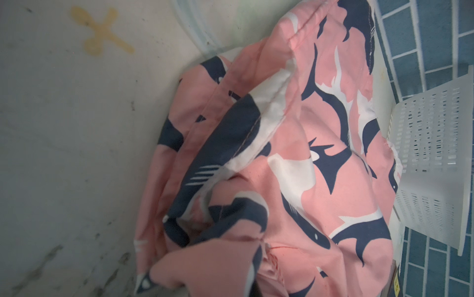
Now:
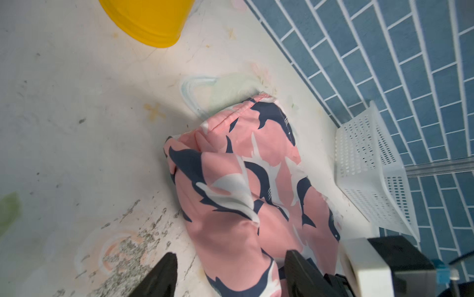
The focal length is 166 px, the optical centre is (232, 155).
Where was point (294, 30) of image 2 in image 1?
out of view
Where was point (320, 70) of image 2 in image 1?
[408, 4]
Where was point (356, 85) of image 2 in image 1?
[458, 35]
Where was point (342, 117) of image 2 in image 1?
[408, 87]
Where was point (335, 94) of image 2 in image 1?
[415, 49]
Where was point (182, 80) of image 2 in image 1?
out of view
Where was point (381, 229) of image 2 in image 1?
[405, 224]
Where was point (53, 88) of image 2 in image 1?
out of view
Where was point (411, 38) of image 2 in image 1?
out of view
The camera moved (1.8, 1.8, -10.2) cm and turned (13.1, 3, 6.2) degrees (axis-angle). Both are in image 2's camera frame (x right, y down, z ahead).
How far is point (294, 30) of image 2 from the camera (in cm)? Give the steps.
In image 1: out of view, so can't triangulate
Estimated depth ≈ 38.2 cm
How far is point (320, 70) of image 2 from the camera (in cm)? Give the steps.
In image 1: (408, 4)
Lens distortion: small, but non-square pixels can throw off triangulation
Estimated depth ≈ 44.1 cm
